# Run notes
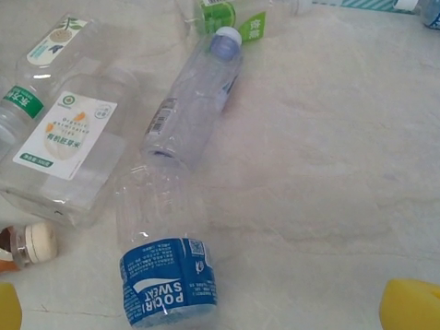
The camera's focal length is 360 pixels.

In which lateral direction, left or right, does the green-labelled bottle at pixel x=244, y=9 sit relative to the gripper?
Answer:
right
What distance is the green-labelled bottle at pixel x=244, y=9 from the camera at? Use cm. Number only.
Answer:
40.2
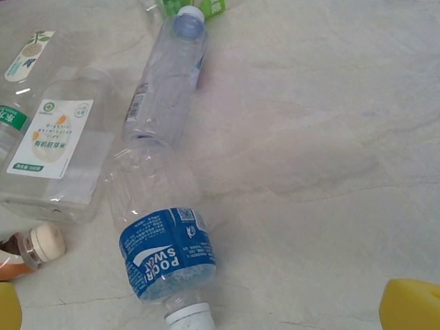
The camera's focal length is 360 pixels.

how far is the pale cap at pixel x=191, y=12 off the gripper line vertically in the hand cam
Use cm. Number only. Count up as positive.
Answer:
+4.6
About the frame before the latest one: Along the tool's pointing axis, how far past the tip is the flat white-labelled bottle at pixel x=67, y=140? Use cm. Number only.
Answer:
22.6
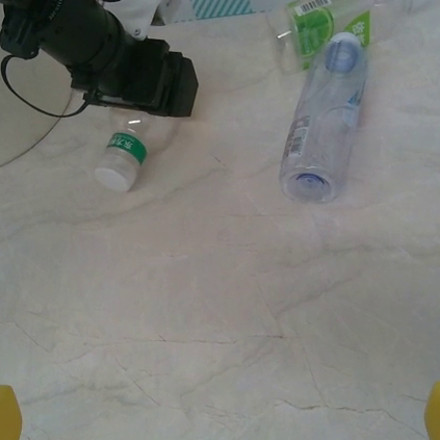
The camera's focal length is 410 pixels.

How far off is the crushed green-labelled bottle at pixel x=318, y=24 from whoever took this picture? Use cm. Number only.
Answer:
40.4
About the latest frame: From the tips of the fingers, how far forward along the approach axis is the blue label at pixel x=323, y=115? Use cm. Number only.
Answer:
28.7
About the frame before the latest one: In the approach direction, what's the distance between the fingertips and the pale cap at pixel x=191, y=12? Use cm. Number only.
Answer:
37.1
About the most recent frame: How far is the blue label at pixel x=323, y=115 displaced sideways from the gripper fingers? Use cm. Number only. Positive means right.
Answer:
+8.8
